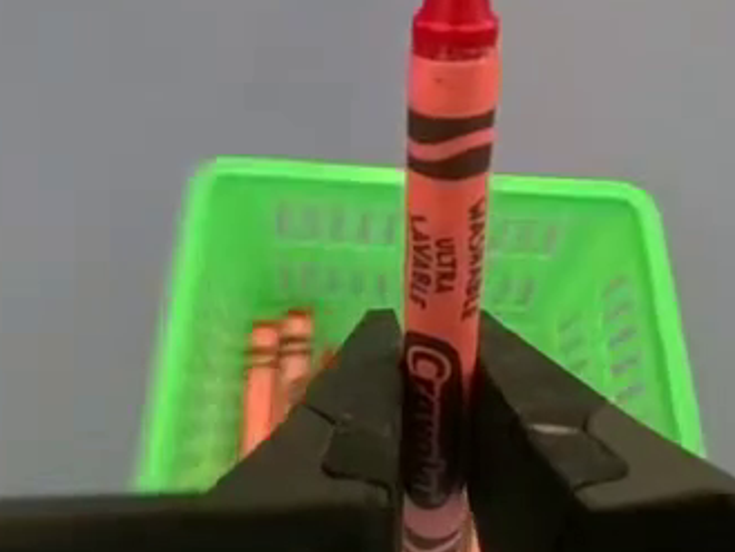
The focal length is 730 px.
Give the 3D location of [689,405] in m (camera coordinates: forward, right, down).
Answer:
(0.160, 0.069, 0.028)

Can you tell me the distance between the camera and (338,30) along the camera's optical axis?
0.901 ft

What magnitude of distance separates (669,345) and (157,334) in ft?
0.46

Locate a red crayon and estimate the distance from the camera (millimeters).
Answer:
(443, 168), 73 millimeters

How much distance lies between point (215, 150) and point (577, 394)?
192mm

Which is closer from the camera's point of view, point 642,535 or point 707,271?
point 642,535

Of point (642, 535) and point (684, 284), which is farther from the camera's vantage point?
point (684, 284)

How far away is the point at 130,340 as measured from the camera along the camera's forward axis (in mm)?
215

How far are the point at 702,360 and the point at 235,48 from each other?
0.19 metres

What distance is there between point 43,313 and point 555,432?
0.19 m

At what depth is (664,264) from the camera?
173mm

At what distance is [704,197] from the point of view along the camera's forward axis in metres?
0.25

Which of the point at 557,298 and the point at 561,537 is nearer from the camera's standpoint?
the point at 561,537

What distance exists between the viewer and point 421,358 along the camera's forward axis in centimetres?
8.3

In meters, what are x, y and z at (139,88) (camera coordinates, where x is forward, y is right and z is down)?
(0.255, -0.081, -0.067)

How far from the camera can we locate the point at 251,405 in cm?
19.7

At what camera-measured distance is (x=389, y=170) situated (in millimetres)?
178

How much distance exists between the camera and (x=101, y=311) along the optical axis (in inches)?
8.60
